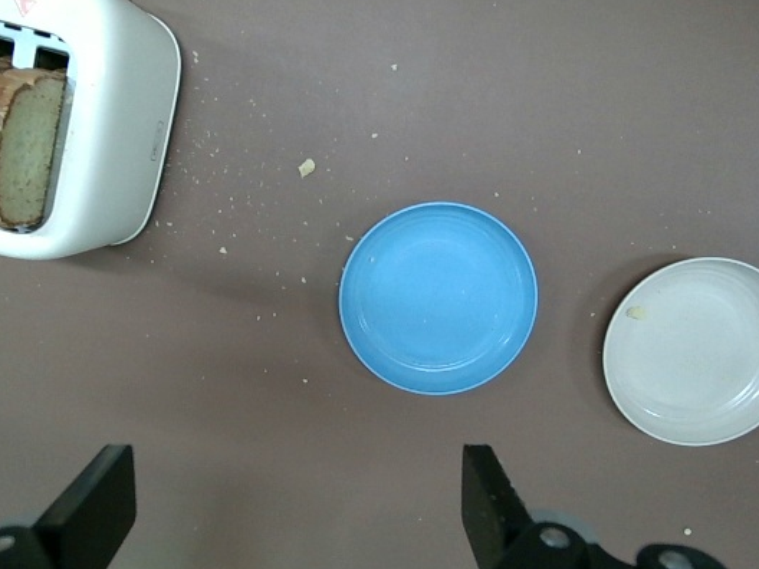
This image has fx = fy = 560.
Input: How far is the toaster located at (x=35, y=10) displaced vertically from the end effector's aim, in the end effector frame? Use a full sentence.
Output: On the wrist cam picture, the toaster located at (x=35, y=10) is away from where the fingers aim, vertically, by 21.0 cm up.
Input: how far forward along the gripper's axis is the toaster located at (x=35, y=10) relative to the finger tips
Use a full sentence.
Output: Projected onto the approach axis, the distance from the fingertips to the toaster located at (x=35, y=10) comes to 25.0 cm.
Input: L/R offset to the plate located at (x=437, y=283) from the tips? Use a full sentence.
Output: Measured left/right from the fingertips, the plate located at (x=437, y=283) sits 11.4 cm to the right.
Input: What is the two-direction offset between the gripper axis and the slice located at (x=19, y=104)? Use a full sentence.
Output: Lining the jaws up with the slice located at (x=19, y=104) requires a translation of 19.2 cm to the left and 13.6 cm up.
Input: 100 cm forward along the gripper axis — would that still leave it short of the plate located at (x=437, y=283)? True or false?
Output: False.
Input: How far does the TCP still need to travel forward to reach the level of the slice located at (x=19, y=104)? Use a full sentence.
Output: Looking down the gripper's axis, the fingertips are behind the slice located at (x=19, y=104) by 20.0 cm.
Input: sideways offset the toaster located at (x=35, y=10) vs gripper
Use a full sentence.
Output: The side offset from the fingertips to the toaster located at (x=35, y=10) works out to 20.5 cm to the left.
